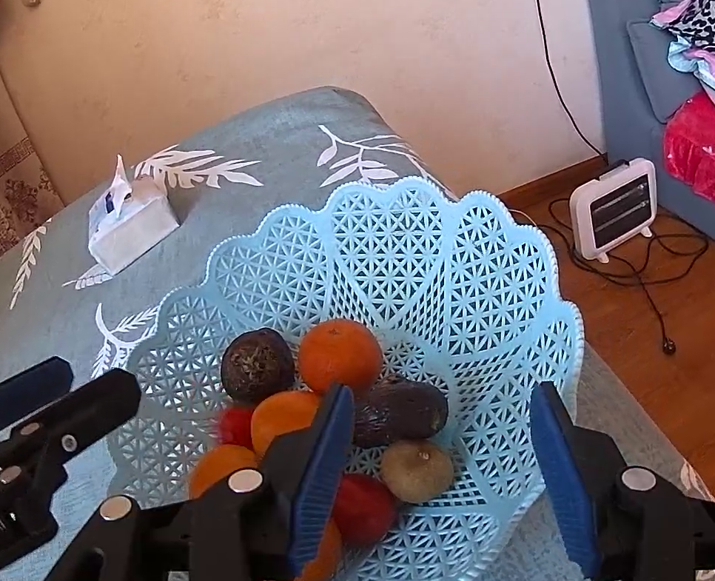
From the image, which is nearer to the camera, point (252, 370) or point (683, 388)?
point (252, 370)

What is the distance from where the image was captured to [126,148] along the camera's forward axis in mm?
1111

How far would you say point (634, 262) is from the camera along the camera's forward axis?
1131mm

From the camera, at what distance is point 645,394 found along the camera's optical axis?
0.858m

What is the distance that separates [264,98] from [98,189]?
66.8 centimetres

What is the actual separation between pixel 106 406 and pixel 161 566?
8.2cm

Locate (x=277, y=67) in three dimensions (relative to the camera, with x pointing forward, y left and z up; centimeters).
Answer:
(109.2, 22.9, 58.0)

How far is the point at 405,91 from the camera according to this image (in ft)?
3.936

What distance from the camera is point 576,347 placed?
12.6 centimetres

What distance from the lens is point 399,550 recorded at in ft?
0.483

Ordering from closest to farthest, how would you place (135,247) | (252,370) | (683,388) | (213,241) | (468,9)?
1. (252,370)
2. (213,241)
3. (135,247)
4. (683,388)
5. (468,9)

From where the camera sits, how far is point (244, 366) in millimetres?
226

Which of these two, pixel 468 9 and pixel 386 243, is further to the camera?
pixel 468 9

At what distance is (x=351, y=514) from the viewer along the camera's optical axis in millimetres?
153

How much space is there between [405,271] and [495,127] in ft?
4.120

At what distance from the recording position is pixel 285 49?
3.510ft

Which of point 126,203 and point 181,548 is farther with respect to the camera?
point 126,203

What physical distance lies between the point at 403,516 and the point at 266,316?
5.45 inches

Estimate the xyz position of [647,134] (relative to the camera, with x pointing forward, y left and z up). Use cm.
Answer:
(114.7, -88.4, 49.4)

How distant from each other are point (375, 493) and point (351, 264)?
13.1cm

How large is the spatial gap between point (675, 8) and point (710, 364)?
39.95 inches

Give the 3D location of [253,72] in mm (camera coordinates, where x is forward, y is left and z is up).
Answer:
(1085, 293, 566)

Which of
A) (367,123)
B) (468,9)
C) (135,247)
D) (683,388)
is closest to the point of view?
(135,247)
